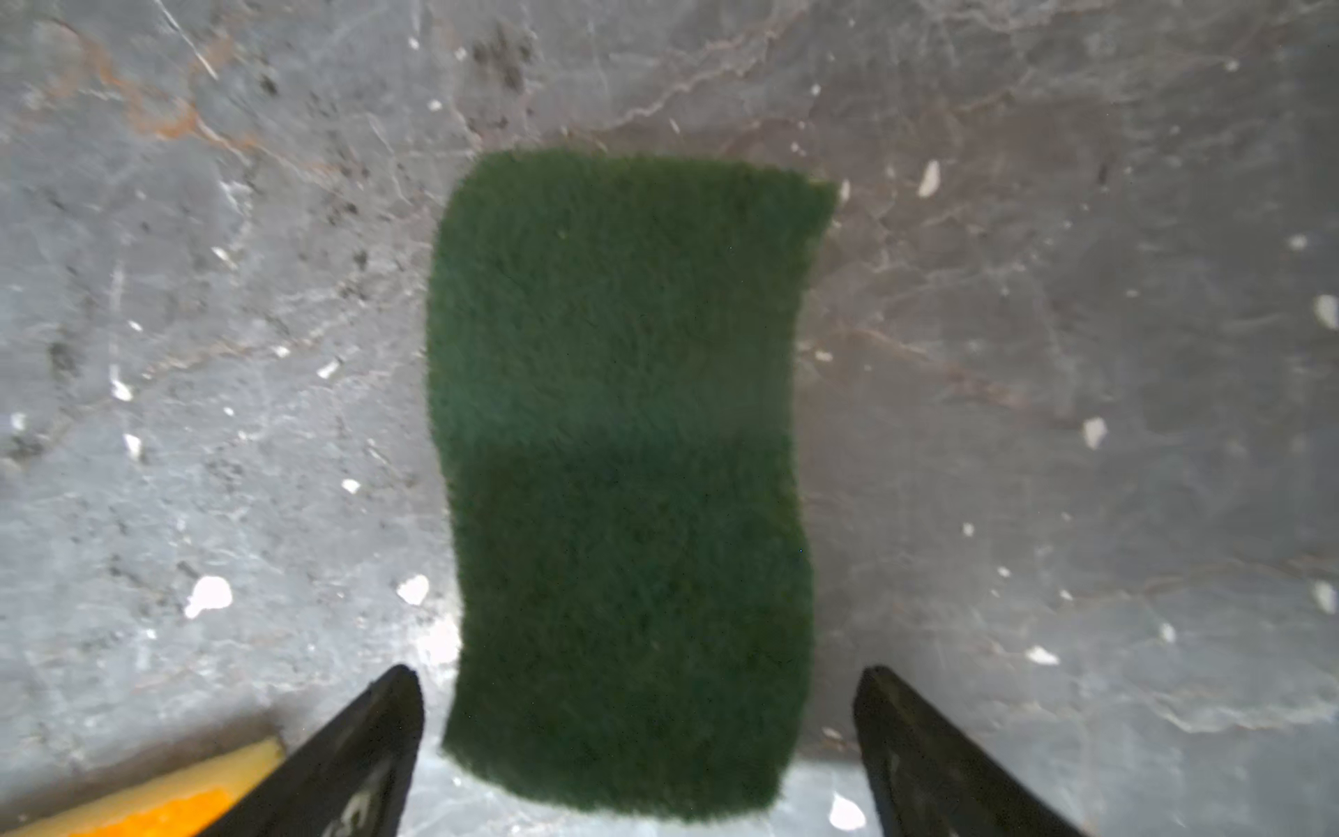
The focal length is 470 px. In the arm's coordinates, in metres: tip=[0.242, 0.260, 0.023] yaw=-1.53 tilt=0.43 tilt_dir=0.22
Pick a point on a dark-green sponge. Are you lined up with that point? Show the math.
Dark-green sponge: at (616, 289)
Spot straight below the gripper: (634, 687)
Offset right in the image ≈ -0.002 m
Offset up in the image ≈ 0.072 m
Image right, in the arm's axes = (cos(yaw), sin(yaw)) = (cos(-1.53), sin(-1.53)) = (0.041, -0.999)
Image up, in the arm's axes = (-sin(yaw), cos(yaw)) = (0.999, 0.041)
Move = offset right · image right + offset up · image up = -0.002 · (0.041, -0.999) + 0.072 · (0.999, 0.041) = (0.072, 0.005) m
New position = tip + move = (0.242, 0.260) + (0.072, 0.005) = (0.314, 0.265) m
Length of the move = √(0.072² + 0.005²) = 0.072 m
Lined up (within 0.02 m)? 0.072 ≥ 0.02, so no
